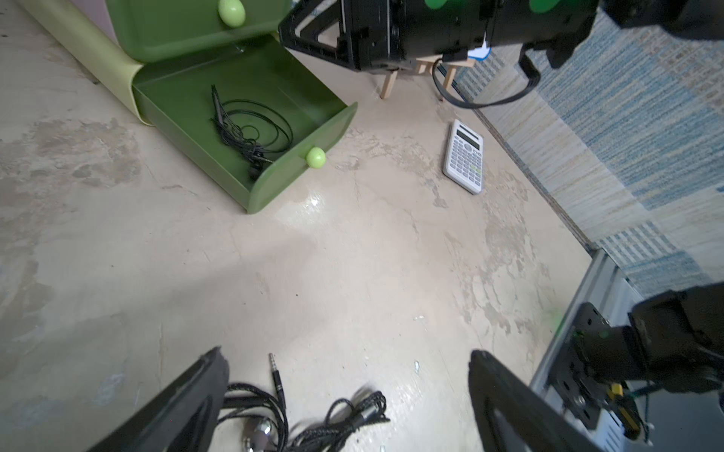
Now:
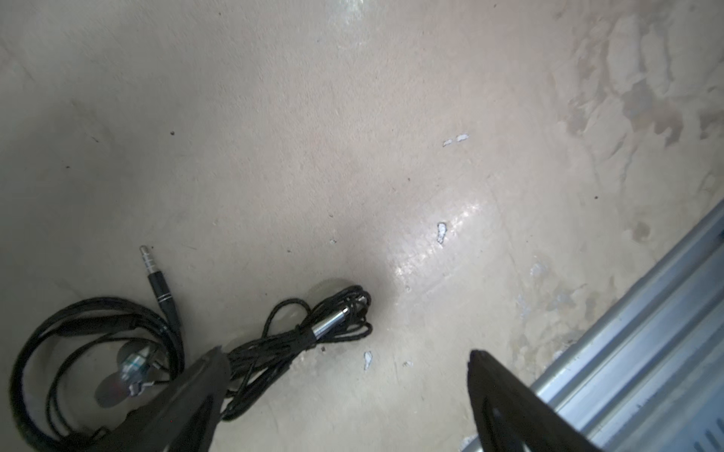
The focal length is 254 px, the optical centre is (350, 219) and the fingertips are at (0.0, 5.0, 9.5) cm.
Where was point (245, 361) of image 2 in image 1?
[316, 439]
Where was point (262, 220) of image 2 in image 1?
[331, 347]
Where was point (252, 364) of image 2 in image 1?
[321, 442]
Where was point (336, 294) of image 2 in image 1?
[368, 396]
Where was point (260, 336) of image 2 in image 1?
[324, 423]
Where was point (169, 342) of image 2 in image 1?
[279, 417]
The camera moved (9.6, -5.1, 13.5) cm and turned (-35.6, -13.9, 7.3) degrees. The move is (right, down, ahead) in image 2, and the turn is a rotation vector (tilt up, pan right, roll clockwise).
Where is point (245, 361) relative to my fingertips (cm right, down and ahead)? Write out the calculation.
Match in image 1: (316, 439)
Lens distortion: small
Without the rotation = (316, 439) rotated by (35.6, 13.9, -7.3) degrees = (393, 241)
Shift in x = 393 − 245 = 148 px
Pixels from centre = 393 − 350 = 43 px
Depth = (focal length × move right − pixels from centre × move ahead) / shift = (254 × 9.6 − 43 × 13.5) / 148 = (2438.4 − 580.5) / 148 = 1857.9 / 148 = 12.6 cm
Right of the camera ≈ -5.2 cm
Down from the camera ≈ 6.6 cm
Offset = (right, down, depth) − fingertips = (-5.2, 6.6, 12.6) − (0.0, 5.0, 9.5) = (-5.2, 1.6, 3.1) cm
Is that point where the fingertips would close? no
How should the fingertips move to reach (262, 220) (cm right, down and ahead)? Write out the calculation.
Match in image 1: (331, 347)
Lens distortion: small
Without the rotation = (331, 347) rotated by (35.6, 13.9, -7.3) degrees = (399, 177)
Shift in x = 399 − 262 = 137 px
Pixels from centre = 399 − 350 = 49 px
Depth = (focal length × move right − pixels from centre × move ahead) / shift = (254 × 9.6 − 49 × 13.5) / 137 = (2438.4 − 661.5) / 137 = 1776.9 / 137 = 13.0 cm
Right of the camera = (x − centre x) × depth / focal length = (262 − 350) × 13.0 / 254 = -4.5 cm
Down from the camera = (y − centre y) × depth / focal length = (220 − 219) × 13.0 / 254 = 0.1 cm
Offset = (right, down, depth) − fingertips = (-4.5, 0.1, 13.0) − (0.0, 5.0, 9.5) = (-4.5, -4.9, 3.5) cm
Is that point where the fingertips would close? no
